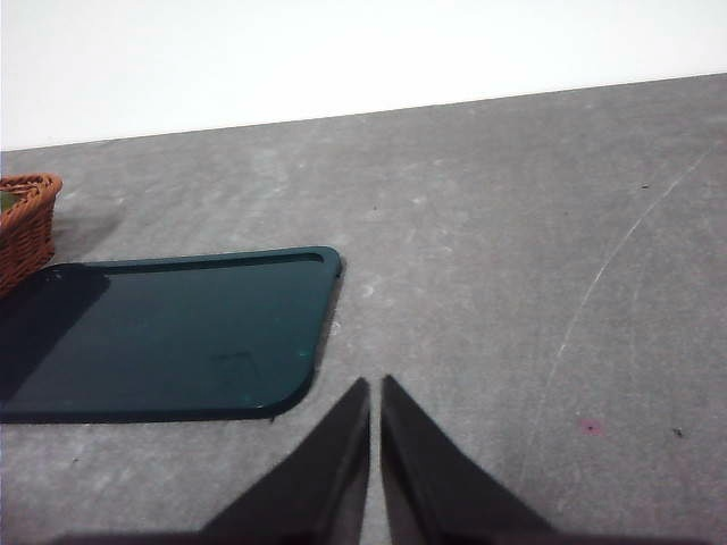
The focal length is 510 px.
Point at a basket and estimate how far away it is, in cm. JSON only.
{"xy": [26, 239], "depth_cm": 42.9}
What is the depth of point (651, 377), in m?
0.26
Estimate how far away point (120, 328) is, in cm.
35.7
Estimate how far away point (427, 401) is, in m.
0.27
